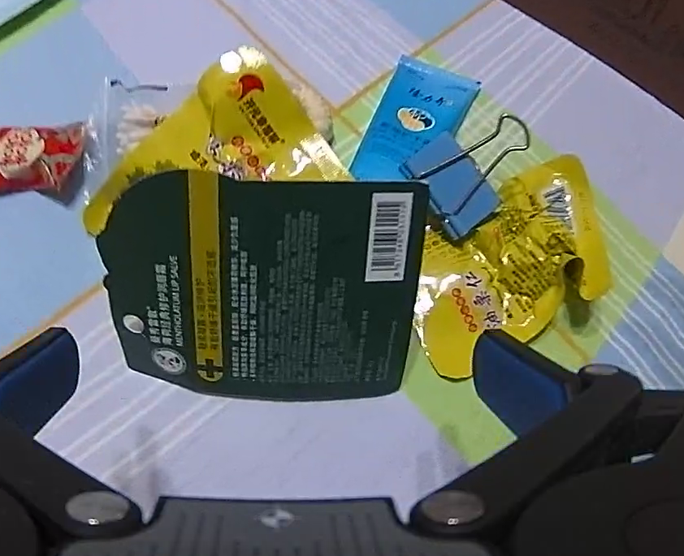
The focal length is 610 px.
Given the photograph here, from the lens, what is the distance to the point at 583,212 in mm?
268

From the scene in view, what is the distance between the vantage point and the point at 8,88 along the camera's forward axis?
0.932 feet

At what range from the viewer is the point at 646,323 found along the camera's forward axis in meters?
0.263

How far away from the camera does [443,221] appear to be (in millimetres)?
257

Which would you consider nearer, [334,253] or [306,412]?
[334,253]

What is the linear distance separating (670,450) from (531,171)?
8.73 inches

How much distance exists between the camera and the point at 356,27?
0.323 m

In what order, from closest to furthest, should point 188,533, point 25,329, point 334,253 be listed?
point 188,533
point 334,253
point 25,329

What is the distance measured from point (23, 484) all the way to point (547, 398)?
88 millimetres

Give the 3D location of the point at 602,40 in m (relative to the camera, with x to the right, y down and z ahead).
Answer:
(0.160, -0.135, 0.320)

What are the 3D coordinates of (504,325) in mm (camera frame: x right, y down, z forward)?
(70, 21, 254)

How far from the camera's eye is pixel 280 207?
19.3 centimetres

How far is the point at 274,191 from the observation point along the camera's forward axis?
19.0 cm

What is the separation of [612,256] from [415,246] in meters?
0.128

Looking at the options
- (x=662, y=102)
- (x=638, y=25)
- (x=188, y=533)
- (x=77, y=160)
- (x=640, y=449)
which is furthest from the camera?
(x=662, y=102)

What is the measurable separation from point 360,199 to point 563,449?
0.428 feet

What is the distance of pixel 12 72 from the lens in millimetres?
289

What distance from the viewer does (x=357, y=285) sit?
8.28 inches

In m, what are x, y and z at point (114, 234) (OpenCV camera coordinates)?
(-0.077, -0.014, 0.194)

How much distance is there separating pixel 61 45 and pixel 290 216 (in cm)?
20.9

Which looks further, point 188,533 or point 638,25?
point 638,25

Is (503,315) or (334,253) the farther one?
(503,315)
